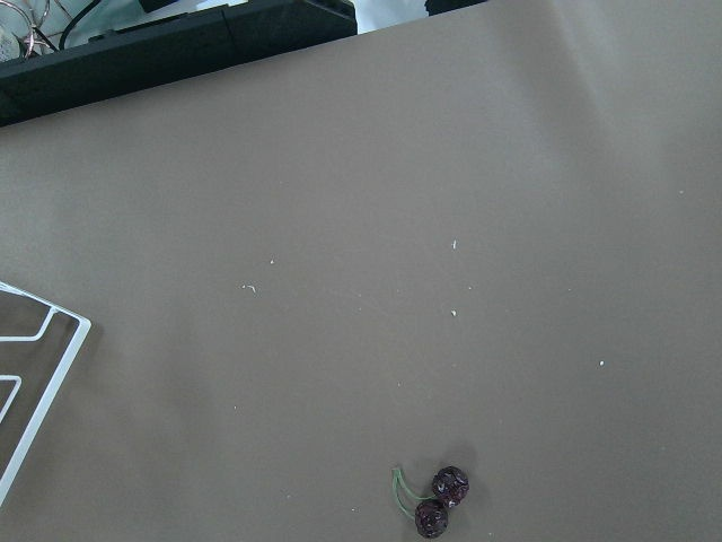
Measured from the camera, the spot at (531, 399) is 39 centimetres away.
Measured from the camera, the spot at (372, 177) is 43 centimetres away.
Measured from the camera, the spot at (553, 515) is 38 centimetres away.
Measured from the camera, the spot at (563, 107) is 44 centimetres away.
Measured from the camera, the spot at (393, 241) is 42 centimetres away.
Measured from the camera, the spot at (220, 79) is 45 centimetres away.
